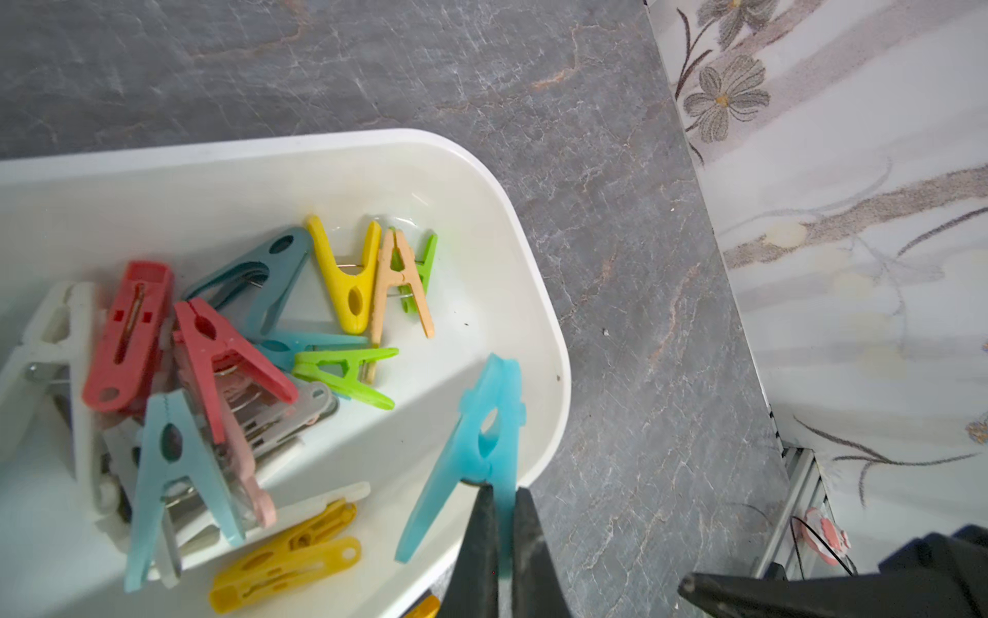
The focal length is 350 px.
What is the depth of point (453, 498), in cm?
15.9
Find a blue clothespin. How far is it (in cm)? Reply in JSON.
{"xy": [478, 458], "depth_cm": 8.3}
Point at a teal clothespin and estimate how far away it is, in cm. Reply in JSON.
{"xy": [269, 267], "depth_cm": 15.4}
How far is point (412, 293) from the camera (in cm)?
19.0
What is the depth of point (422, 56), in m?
0.245
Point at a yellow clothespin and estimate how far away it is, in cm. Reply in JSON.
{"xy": [303, 556], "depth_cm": 14.1}
